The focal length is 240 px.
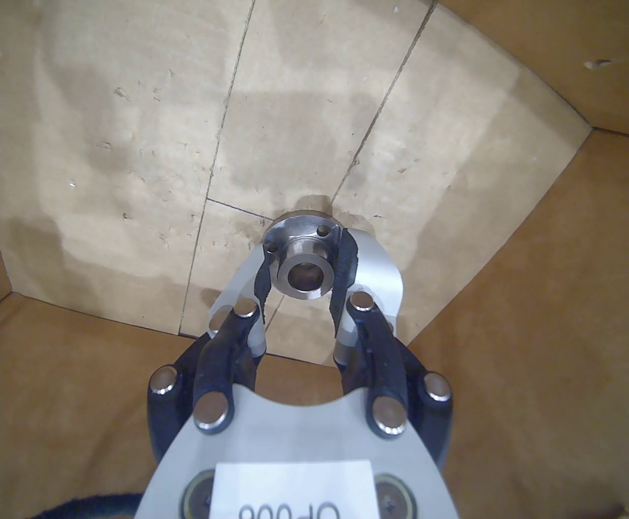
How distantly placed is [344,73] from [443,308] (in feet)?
0.526

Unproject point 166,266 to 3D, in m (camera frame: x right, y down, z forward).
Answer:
(-0.082, 0.008, 0.139)

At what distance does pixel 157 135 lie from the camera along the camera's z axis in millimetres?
101

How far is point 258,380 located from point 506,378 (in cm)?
15.3

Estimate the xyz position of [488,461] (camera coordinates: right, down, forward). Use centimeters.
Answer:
(9.5, 10.7, 10.9)

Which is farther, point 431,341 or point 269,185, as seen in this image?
point 431,341

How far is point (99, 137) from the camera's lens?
10.0cm

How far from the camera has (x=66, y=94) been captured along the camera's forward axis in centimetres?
9.0

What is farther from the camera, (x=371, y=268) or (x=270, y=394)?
(x=270, y=394)

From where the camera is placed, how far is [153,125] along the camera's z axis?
9.9 cm

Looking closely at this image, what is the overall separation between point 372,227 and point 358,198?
0.065 ft

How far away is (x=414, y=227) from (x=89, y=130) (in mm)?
165

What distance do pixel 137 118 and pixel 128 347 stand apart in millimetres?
138

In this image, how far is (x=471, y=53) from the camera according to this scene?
3.47 inches

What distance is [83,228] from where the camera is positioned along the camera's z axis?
12.3cm

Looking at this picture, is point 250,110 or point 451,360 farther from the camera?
point 451,360

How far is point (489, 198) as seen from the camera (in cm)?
12.3

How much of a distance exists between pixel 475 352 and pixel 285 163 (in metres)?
0.153

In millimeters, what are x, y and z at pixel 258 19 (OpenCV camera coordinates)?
(-17, -86, 82)

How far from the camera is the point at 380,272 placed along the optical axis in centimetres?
10.0

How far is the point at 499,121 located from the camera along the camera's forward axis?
102mm
